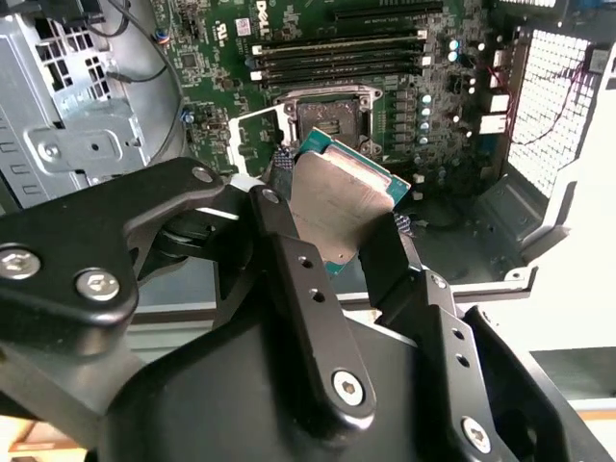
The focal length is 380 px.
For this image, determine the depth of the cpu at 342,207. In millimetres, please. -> ~140 mm
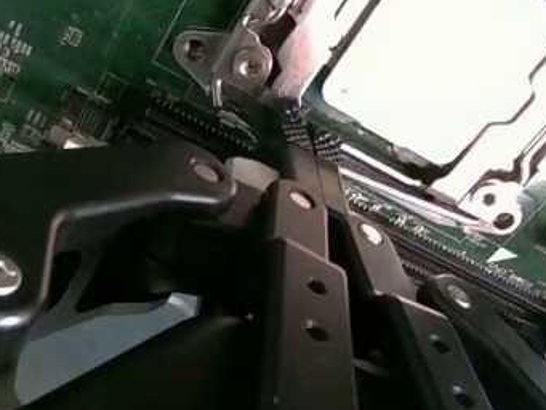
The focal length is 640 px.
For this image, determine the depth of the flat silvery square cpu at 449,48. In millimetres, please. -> ~139 mm
